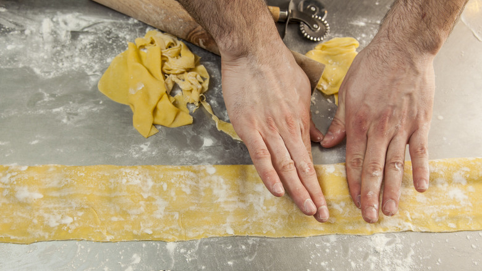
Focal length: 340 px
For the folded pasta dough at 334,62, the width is 59 mm.
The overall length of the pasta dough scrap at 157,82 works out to 139 mm.
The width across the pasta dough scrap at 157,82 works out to 92 mm.
